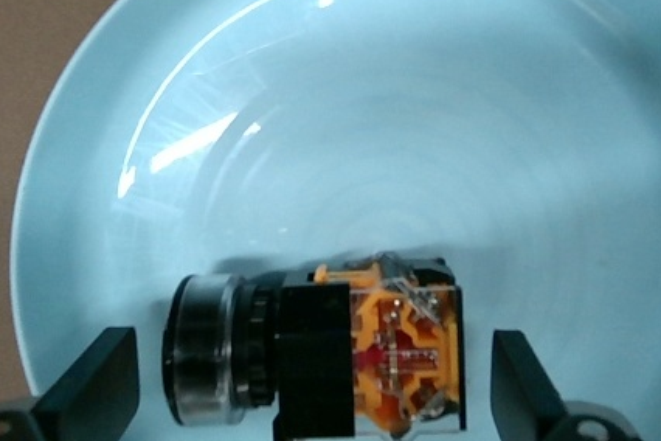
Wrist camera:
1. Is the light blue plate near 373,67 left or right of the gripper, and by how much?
Right by 15 mm.
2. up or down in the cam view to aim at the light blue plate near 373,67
Up.
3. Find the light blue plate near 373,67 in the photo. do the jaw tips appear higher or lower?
Lower.
